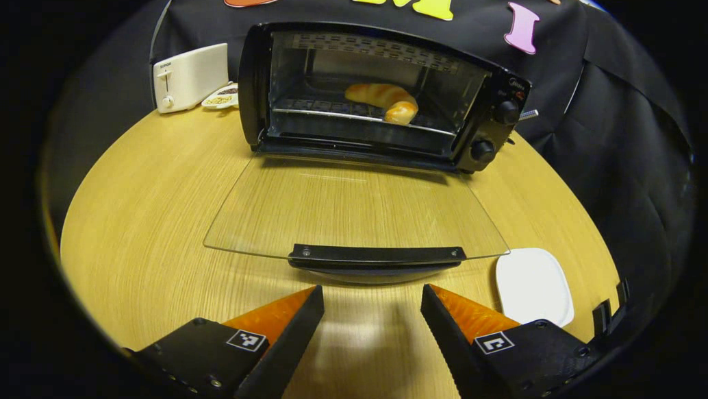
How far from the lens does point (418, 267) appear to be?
16.2 cm

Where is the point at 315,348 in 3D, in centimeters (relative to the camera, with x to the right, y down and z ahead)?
(-3.3, 12.6, 12.7)

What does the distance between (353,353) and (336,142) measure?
25.1cm

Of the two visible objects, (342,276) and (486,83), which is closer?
(342,276)

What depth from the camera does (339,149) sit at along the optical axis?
0.264m

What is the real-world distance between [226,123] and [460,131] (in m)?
0.386

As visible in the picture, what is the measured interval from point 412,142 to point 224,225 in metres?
0.251

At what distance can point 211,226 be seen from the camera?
0.616 feet

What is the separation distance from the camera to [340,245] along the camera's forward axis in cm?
19.8

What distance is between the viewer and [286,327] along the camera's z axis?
89 mm

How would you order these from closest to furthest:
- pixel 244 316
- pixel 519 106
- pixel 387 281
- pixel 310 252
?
pixel 244 316
pixel 310 252
pixel 387 281
pixel 519 106

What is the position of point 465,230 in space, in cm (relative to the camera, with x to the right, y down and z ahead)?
(12.9, 4.2, 22.8)

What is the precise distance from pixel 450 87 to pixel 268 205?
307 millimetres

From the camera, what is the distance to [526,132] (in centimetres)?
71.0

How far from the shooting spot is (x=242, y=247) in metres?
0.181

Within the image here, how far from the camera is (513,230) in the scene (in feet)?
0.773

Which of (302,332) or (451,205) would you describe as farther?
(451,205)
